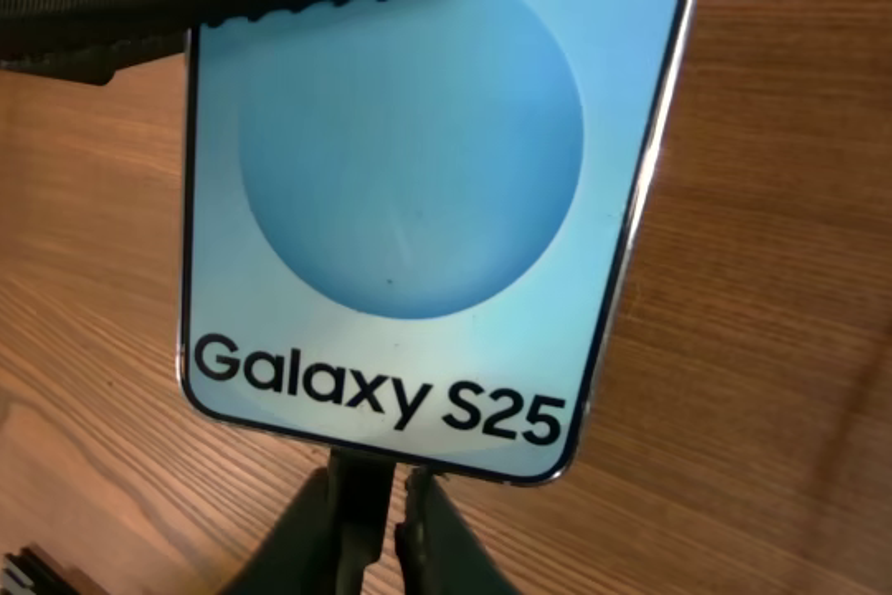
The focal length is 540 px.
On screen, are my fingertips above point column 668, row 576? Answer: Yes.
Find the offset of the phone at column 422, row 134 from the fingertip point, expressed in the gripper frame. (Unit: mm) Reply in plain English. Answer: 7mm to the right, 61mm up and 5mm forward to reach the phone at column 422, row 134.
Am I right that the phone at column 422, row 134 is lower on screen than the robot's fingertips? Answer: No.
